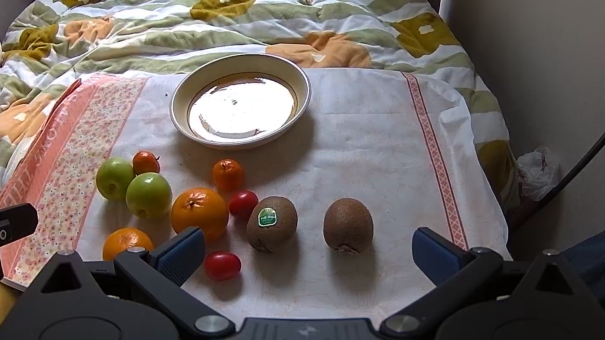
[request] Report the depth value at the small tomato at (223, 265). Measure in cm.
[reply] 29.5 cm
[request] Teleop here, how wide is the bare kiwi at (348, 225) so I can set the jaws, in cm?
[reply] 5.0 cm
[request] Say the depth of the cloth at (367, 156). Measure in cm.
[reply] 41.0 cm
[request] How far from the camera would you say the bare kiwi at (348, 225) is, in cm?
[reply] 30.4 cm
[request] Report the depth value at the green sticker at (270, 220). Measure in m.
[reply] 0.310 m
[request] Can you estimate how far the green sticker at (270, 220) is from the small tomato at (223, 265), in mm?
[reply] 65 mm
